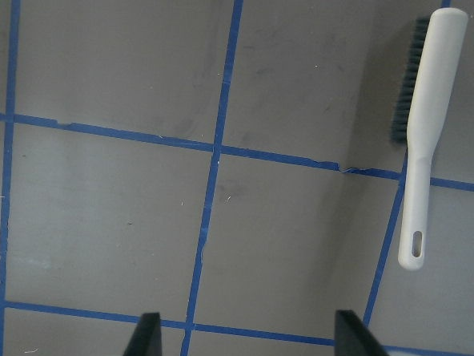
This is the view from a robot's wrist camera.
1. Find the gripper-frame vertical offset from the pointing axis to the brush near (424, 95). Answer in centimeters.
13.6 up
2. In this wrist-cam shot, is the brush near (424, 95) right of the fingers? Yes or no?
yes
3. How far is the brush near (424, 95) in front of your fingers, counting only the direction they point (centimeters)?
24.8
